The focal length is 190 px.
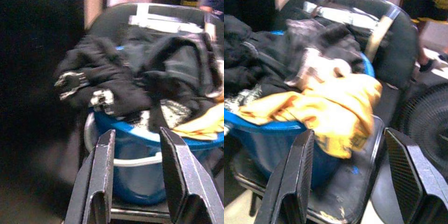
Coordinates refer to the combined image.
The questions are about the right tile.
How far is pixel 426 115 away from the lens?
58.3 cm

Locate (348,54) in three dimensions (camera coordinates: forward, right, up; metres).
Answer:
(0.330, 0.021, 0.100)

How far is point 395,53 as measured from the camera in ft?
1.604

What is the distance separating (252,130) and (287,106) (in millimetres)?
55

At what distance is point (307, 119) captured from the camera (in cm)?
23.3

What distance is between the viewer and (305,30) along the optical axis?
0.285 metres

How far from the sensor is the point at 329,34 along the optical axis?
0.309m

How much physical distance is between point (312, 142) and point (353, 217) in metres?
0.416

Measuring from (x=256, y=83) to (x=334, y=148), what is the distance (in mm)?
183

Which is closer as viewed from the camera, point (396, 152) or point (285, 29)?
point (396, 152)

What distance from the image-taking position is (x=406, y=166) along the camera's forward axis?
8.2 centimetres

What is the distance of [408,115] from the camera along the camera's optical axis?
0.616 metres

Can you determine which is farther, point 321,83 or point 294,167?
point 321,83

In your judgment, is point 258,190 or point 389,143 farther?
point 258,190

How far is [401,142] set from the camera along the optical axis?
91mm

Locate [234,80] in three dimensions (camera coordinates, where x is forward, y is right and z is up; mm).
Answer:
(288, -158, 49)

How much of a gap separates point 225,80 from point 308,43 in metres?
0.136
